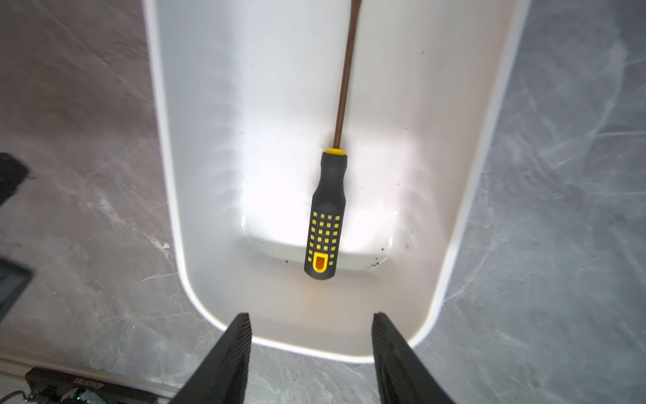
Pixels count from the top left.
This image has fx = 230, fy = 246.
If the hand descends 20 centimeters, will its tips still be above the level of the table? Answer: no
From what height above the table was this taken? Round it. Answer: It's 18 centimeters up.
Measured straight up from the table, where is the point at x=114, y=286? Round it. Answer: It's 0 centimeters up.
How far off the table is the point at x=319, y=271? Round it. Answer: Its height is 3 centimeters.
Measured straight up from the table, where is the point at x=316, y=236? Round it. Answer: It's 3 centimeters up.
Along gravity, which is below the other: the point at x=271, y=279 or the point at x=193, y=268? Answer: The point at x=271, y=279 is lower.
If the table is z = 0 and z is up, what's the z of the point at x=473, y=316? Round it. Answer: Its height is 0 centimeters.
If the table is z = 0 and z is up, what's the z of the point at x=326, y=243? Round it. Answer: It's 3 centimeters up.
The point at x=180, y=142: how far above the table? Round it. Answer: It's 5 centimeters up.
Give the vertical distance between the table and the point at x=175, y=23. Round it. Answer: Its height is 5 centimeters.
